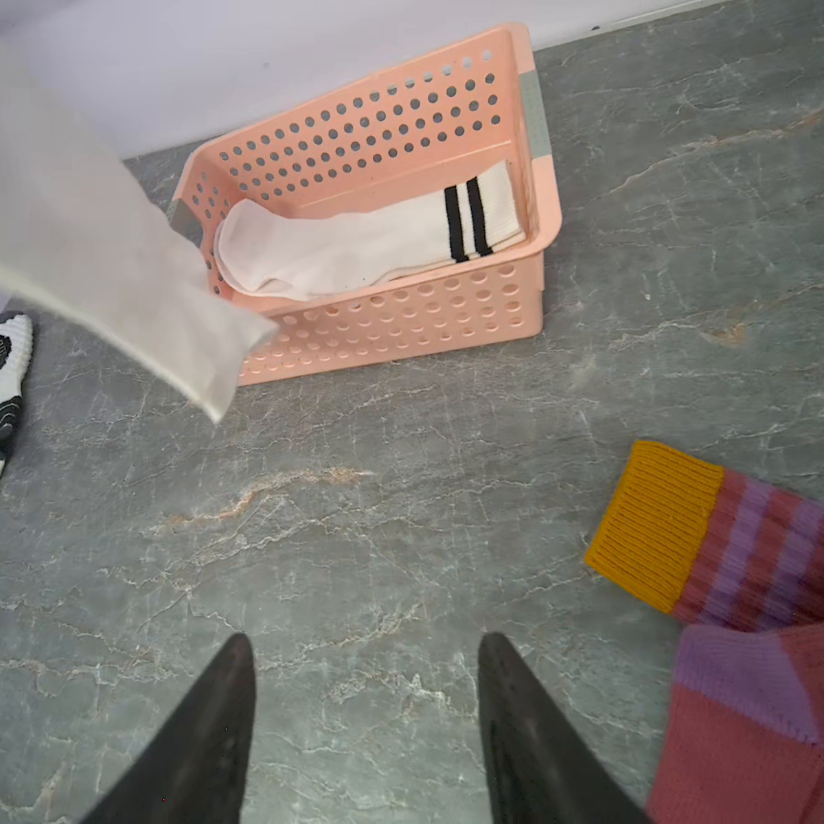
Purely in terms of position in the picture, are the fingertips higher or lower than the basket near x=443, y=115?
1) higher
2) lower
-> 2
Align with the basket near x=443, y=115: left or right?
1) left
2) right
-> 2
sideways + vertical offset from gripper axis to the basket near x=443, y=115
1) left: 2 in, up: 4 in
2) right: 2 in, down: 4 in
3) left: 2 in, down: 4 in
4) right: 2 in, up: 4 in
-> 4
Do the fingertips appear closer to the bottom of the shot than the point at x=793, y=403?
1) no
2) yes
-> 2
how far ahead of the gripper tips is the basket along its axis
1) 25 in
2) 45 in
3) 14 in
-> 3
